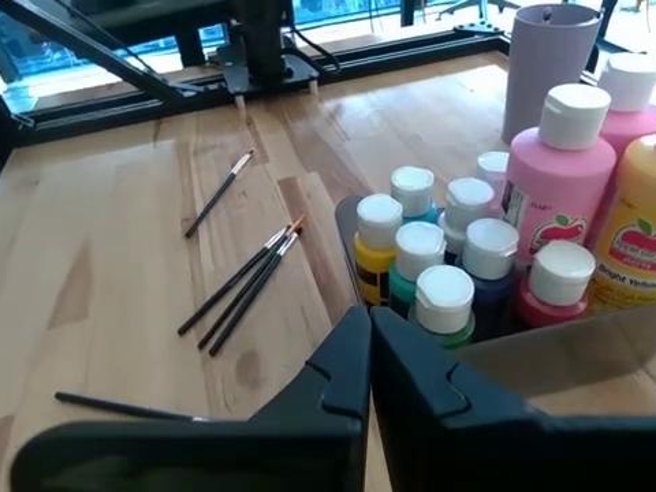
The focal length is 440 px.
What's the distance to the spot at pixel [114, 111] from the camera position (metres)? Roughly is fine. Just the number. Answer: 0.61
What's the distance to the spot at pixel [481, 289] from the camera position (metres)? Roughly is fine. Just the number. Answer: 0.24
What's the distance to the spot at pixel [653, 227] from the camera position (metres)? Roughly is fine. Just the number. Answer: 0.21
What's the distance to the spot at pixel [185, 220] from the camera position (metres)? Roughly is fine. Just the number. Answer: 0.44
